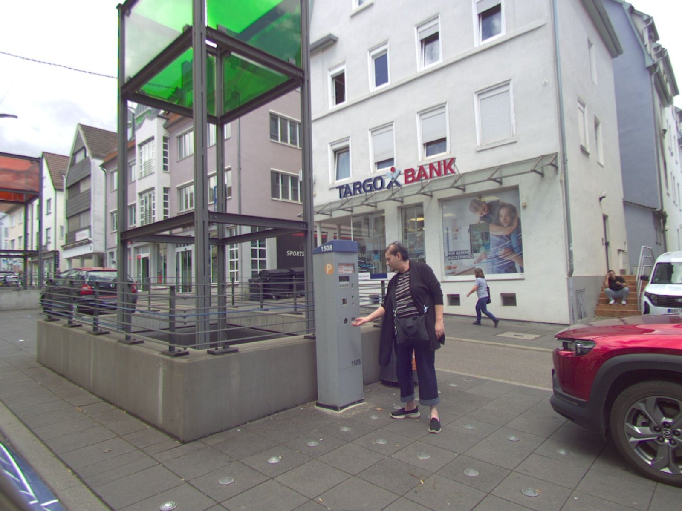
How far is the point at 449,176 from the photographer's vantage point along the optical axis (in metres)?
12.9

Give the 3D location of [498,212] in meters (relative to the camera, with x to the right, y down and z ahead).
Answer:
(4.51, -1.21, 12.06)

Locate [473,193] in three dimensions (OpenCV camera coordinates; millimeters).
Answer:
(3974, -1781, 12582)

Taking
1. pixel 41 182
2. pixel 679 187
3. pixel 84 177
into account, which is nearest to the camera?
pixel 41 182

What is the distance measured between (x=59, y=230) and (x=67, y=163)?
8175 millimetres

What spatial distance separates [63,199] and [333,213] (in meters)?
38.0

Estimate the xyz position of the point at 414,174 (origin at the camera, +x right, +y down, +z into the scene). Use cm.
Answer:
(228, -244, 1306)

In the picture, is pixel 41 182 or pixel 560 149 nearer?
pixel 560 149

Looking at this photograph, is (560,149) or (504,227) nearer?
(560,149)

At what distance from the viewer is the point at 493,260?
12123 mm

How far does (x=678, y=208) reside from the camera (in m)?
25.5

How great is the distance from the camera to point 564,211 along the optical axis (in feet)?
35.5

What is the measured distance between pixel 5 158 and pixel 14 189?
1.15m

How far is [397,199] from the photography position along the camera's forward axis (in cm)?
1390

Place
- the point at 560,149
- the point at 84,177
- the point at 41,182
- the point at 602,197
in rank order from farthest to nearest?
the point at 84,177
the point at 41,182
the point at 602,197
the point at 560,149

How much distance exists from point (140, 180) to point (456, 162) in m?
21.3

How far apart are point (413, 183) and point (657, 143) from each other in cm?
1329

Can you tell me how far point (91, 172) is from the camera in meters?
35.3

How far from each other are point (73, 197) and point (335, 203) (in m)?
32.7

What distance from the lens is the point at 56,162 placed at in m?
45.1

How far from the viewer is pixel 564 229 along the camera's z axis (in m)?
10.7

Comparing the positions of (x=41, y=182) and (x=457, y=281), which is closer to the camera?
(x=457, y=281)

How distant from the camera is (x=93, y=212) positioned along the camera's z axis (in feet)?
114
